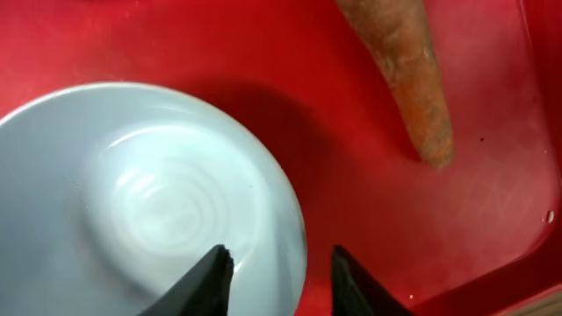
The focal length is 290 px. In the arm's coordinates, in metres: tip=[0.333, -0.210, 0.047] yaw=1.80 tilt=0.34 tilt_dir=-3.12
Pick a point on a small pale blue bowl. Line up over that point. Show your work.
Small pale blue bowl: at (132, 202)
Spot straight below the gripper: (274, 230)
Error right in the image ≈ -0.063 m
Error up in the image ≈ 0.010 m
Image right, in the arm's axes = (cos(yaw), sin(yaw)) = (cos(1.80), sin(1.80)) = (-0.227, 0.974)
Image up, in the arm's axes = (-sin(yaw), cos(yaw)) = (-0.974, -0.227)
Move = error right × image right + error up × image up = -0.063 × (-0.227, 0.974) + 0.010 × (-0.974, -0.227) = (0.005, -0.064) m
Goal = tip + move = (0.333, -0.210) + (0.005, -0.064) = (0.338, -0.274) m
Length of the move = √(0.005² + (-0.064)²) = 0.064 m
Lined up to begin with (within 0.02 m)? 0.064 ≥ 0.02, so no
